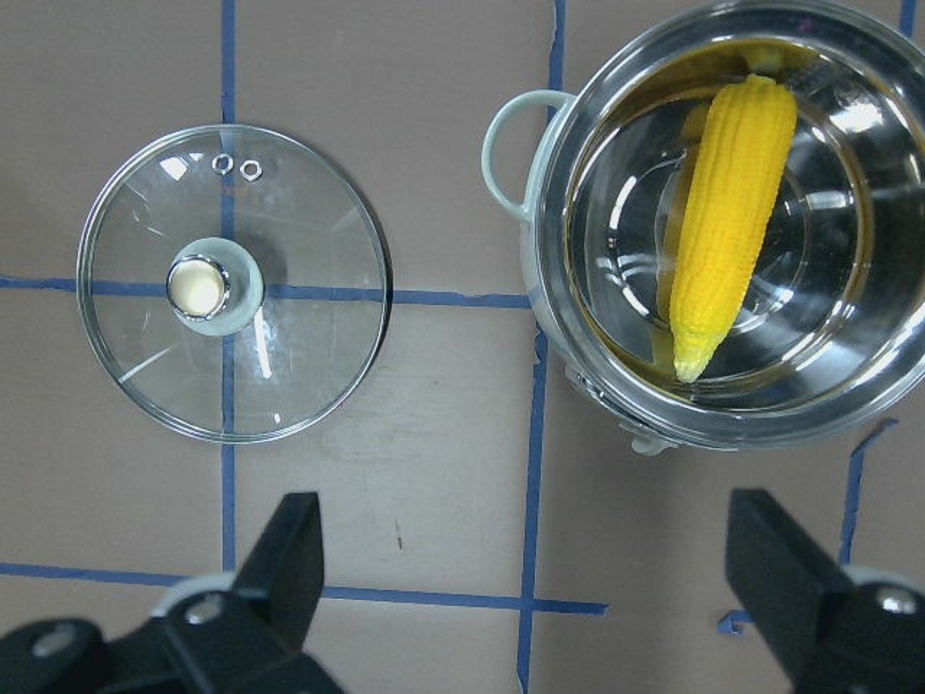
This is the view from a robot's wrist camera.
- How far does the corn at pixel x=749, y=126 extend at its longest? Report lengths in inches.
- 7.4 inches.
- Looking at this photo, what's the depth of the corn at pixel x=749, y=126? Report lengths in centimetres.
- 39.9 centimetres.
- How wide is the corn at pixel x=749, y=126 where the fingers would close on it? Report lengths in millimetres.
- 49 millimetres.
